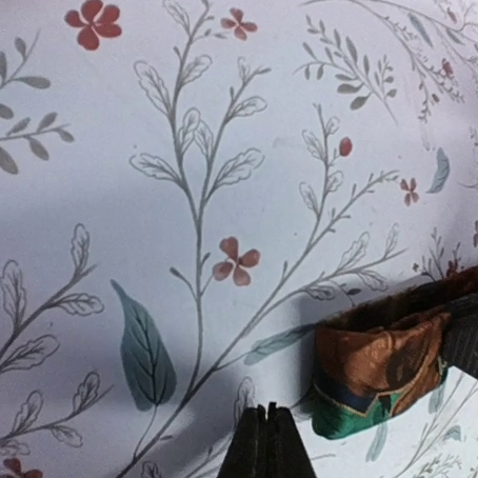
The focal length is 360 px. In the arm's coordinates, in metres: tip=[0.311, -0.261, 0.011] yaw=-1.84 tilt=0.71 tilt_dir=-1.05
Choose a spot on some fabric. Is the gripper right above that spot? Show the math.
Fabric: at (378, 364)
Going straight down, the gripper lands at: (252, 410)
Gap right in the image ≈ 0.033 m
Gap up in the image ≈ 0.013 m
Image right, in the arm's axes = (cos(yaw), sin(yaw)) = (cos(-1.84), sin(-1.84)) = (-0.266, -0.964)
Image up, in the arm's axes = (-sin(yaw), cos(yaw)) = (0.964, -0.266)
Move = gap right × image right + gap up × image up = 0.033 × (-0.266, -0.964) + 0.013 × (0.964, -0.266) = (0.004, -0.035) m
Target = tip + move = (0.311, -0.261) + (0.004, -0.035) = (0.315, -0.296) m
Length of the move = √(0.004² + (-0.035)²) = 0.035 m
Lined up (within 0.02 m)? 0.035 ≥ 0.02, so no
